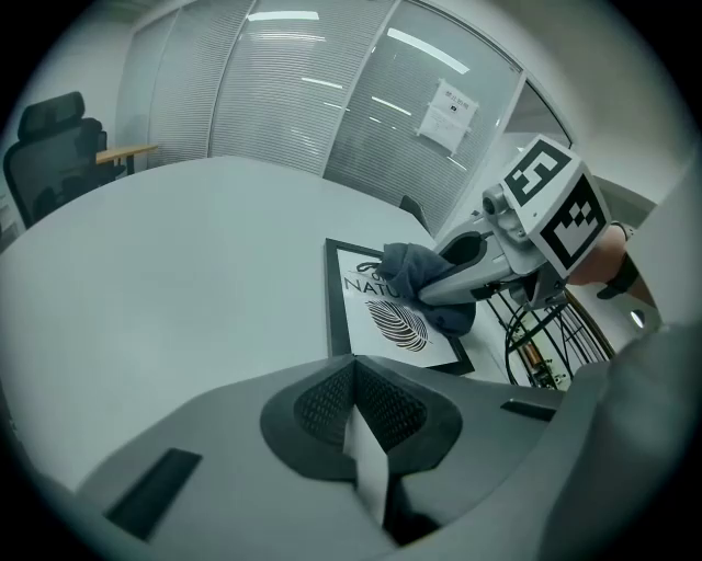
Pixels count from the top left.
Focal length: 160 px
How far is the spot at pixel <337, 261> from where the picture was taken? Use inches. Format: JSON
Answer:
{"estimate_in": 7.9}
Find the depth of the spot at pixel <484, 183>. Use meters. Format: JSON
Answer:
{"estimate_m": 1.347}
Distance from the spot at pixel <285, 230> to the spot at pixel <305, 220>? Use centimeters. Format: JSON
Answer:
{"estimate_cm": 5.8}
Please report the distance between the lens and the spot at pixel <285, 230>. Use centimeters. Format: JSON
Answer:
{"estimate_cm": 22.4}
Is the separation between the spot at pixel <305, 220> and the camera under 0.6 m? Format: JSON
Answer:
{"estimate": true}
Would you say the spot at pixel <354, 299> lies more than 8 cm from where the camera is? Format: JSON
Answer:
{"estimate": true}
